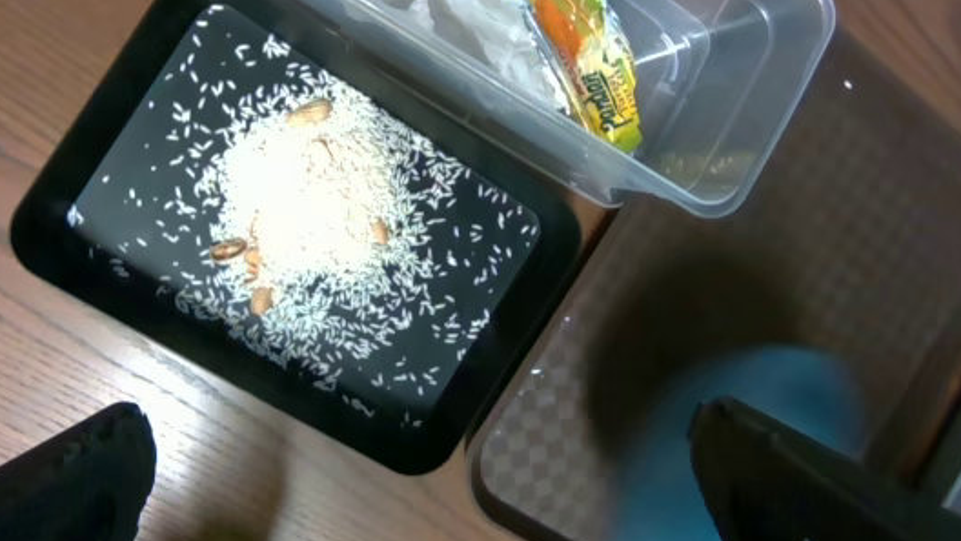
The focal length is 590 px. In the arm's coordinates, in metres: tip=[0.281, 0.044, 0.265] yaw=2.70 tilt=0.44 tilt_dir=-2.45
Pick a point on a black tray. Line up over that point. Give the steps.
Black tray: at (91, 268)
Going straight down, the gripper lands at: (326, 253)
Offset right in the image ≈ -0.133 m
Offset up in the image ≈ -0.009 m
Image right, in the arm's axes = (cos(yaw), sin(yaw)) = (cos(2.70), sin(2.70)) = (-0.904, 0.427)
Image up, in the arm's axes = (-sin(yaw), cos(yaw)) = (-0.427, -0.904)
Move = offset right × image right + offset up × image up = -0.133 × (-0.904, 0.427) + (-0.009) × (-0.427, -0.904) = (0.124, -0.049) m
Goal = tip + move = (0.281, 0.044) + (0.124, -0.049) = (0.405, -0.005) m
Distance to move = √(0.124² + (-0.049)²) = 0.133 m
Lined up before the move (within 0.02 m)? 0.133 ≥ 0.02, so no
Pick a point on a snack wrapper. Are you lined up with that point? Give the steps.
Snack wrapper: at (572, 20)
Going straight down, the gripper lands at: (326, 253)
Offset right in the image ≈ 0.137 m
Offset up in the image ≈ 0.137 m
Image right, in the arm's axes = (cos(yaw), sin(yaw)) = (cos(2.70), sin(2.70)) = (-0.904, 0.427)
Image up, in the arm's axes = (-sin(yaw), cos(yaw)) = (-0.427, -0.904)
Move = offset right × image right + offset up × image up = 0.137 × (-0.904, 0.427) + 0.137 × (-0.427, -0.904) = (-0.182, -0.065) m
Goal = tip + move = (0.281, 0.044) + (-0.182, -0.065) = (0.099, -0.021) m
Distance to move = √((-0.182)² + (-0.065)²) = 0.193 m
Lined up (within 0.02 m)? 0.193 ≥ 0.02, so no
